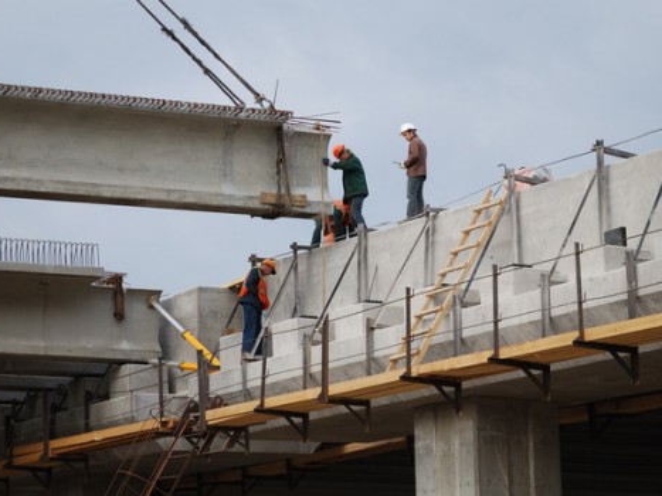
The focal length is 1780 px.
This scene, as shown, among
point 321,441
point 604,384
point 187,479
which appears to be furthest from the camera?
point 187,479

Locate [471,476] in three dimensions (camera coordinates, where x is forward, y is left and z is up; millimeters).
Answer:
(22120, -1742, -2842)

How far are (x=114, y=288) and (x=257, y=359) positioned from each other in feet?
14.3

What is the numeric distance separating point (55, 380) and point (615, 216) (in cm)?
1389

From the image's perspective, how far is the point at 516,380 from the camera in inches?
849

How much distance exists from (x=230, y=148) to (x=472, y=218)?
4981 millimetres

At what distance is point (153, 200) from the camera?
26.7m

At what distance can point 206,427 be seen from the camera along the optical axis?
26.0 m

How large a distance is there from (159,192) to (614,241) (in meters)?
7.99

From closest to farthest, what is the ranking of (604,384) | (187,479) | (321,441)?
(604,384) < (321,441) < (187,479)

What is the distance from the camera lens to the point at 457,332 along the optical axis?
2210 centimetres

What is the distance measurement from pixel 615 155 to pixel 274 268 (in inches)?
296

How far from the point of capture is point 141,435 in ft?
92.0

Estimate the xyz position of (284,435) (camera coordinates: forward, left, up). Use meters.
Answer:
(26.52, 0.70, -2.80)

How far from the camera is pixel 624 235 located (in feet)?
70.5

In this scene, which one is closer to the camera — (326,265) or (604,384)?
(604,384)

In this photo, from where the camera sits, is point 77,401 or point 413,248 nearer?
point 413,248

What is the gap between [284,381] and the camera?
25.3 metres

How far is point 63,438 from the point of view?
30.6 m

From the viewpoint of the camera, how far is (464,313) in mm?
22118

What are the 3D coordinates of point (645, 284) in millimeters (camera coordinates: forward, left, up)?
(19907, -3508, -403)

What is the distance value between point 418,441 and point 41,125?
24.7 feet

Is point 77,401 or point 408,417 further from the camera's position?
point 77,401
